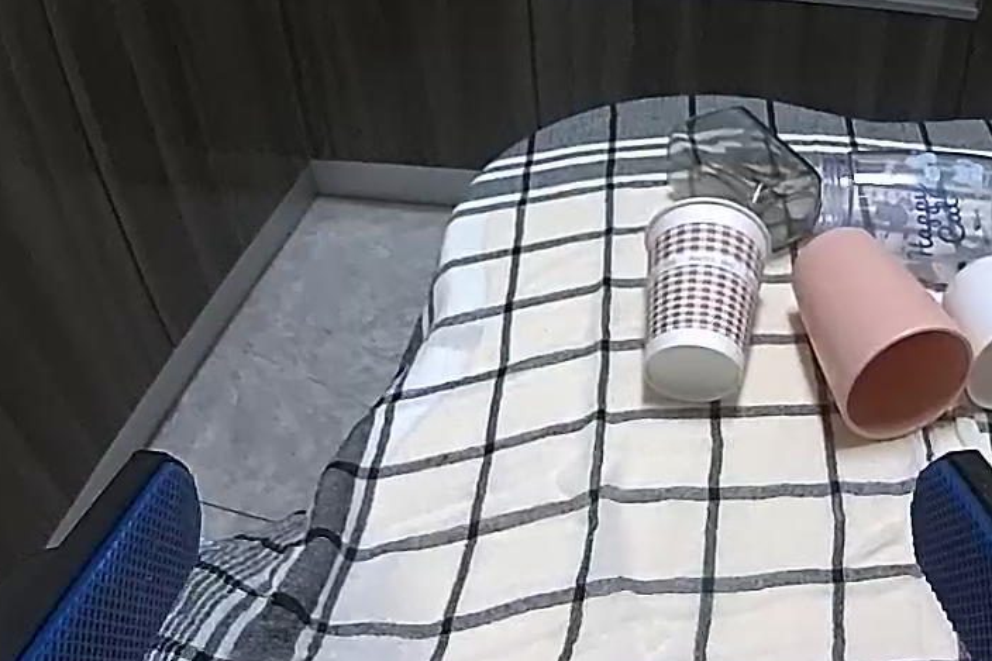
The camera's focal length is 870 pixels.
Q1. Does the dotted paper cup near (702, 251) appear somewhere other than left of the photo's centre?
A: no
B: yes
A1. B

Q2. If this photo were turned upside down, would the pink cup near (874, 340) show up to the right or left of the dotted paper cup near (702, 251)?
A: right
B: left
A2. B

